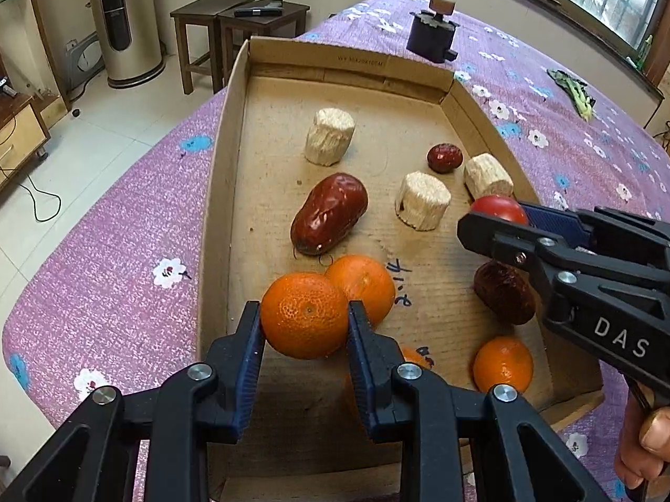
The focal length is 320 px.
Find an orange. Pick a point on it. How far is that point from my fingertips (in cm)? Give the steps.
Where the fingertips would meet: pixel (302, 311), depth ≈ 13.1 cm
Orange: pixel (303, 308), depth ≈ 10.3 cm
Forward = object depth - fingertip depth = 10.3 - 13.1 = -2.8 cm
Right of the fingertips ≈ 0.0 cm
Down from the fingertips ≈ -0.8 cm
Total distance = √(forward² + right² + down²) = √((-2.8)² + 0.0² + (-0.8)²) = 2.9 cm
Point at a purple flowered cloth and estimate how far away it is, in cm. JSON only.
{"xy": [107, 310], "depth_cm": 14.2}
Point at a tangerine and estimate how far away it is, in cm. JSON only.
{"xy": [504, 360], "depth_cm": 12.1}
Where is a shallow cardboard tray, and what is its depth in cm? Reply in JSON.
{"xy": [303, 450], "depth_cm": 11.3}
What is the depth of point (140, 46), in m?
1.45
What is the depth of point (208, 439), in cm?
6.6
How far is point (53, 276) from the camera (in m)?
0.15
